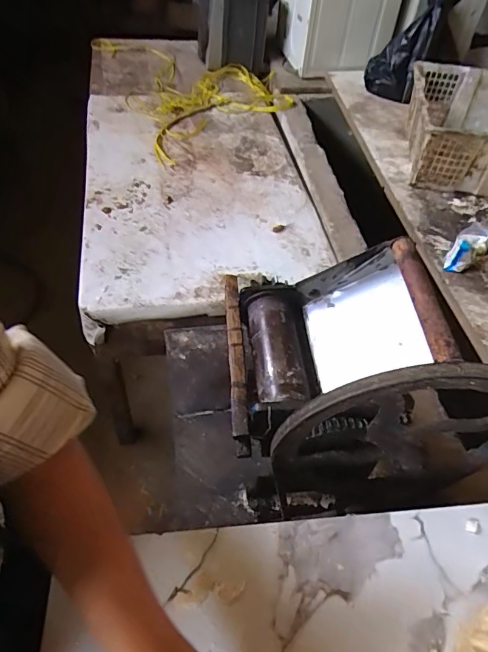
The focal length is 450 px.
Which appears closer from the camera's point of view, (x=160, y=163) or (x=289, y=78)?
(x=160, y=163)

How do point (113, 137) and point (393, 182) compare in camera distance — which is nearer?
point (393, 182)

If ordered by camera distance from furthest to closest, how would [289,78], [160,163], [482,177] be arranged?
[289,78], [160,163], [482,177]

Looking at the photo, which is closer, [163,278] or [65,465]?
[65,465]

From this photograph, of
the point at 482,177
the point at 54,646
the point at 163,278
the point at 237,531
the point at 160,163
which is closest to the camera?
the point at 54,646

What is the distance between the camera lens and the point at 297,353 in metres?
0.52

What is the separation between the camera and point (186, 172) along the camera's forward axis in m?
1.18

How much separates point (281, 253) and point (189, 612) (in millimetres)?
767

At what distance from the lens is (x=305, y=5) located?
1.41 m

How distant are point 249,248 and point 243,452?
616 millimetres

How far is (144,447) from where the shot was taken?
50.80 inches

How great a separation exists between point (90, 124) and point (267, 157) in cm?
52.2

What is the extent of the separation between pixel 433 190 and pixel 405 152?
16.9 centimetres

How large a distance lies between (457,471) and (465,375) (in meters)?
0.22

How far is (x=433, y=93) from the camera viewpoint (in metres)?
1.24

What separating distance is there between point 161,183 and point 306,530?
3.088ft

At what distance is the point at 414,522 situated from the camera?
41.4 cm

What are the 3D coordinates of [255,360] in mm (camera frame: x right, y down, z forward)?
(14, 40, 525)

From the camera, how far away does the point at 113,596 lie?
29.8cm

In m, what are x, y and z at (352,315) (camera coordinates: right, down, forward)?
(0.229, -0.022, 0.955)

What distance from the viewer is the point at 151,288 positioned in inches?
35.95

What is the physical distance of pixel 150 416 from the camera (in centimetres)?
132.3

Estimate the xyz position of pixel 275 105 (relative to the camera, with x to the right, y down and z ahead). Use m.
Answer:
(0.098, -0.689, 1.423)
